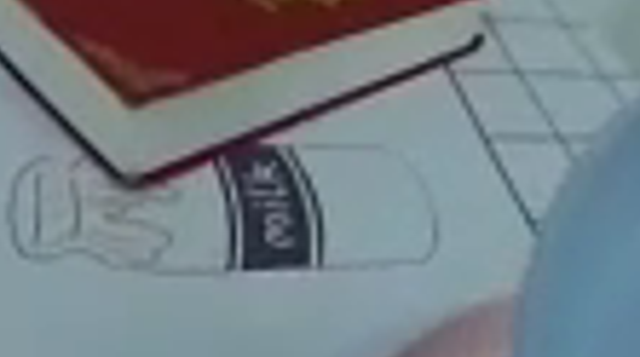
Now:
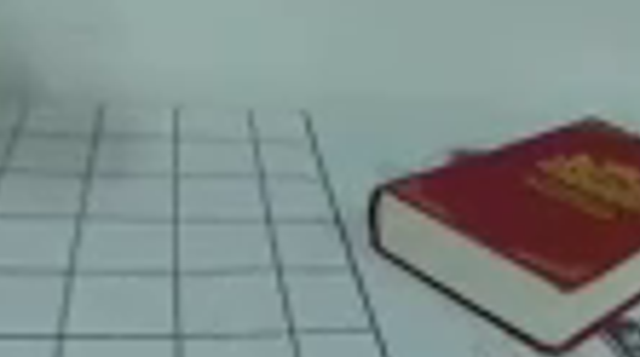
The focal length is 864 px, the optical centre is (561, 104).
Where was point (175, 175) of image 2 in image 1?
out of view
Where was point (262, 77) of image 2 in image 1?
out of view
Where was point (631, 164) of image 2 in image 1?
out of view
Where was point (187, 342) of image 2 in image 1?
out of view
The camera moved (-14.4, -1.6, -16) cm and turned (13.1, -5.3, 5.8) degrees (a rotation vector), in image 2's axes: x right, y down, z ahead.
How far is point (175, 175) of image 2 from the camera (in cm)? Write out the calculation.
Same point in image 1: out of view, so can't triangulate
Depth by eye ≈ 62.8 cm
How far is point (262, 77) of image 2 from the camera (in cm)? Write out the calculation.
Same point in image 1: out of view, so can't triangulate
Depth by eye ≈ 79.9 cm
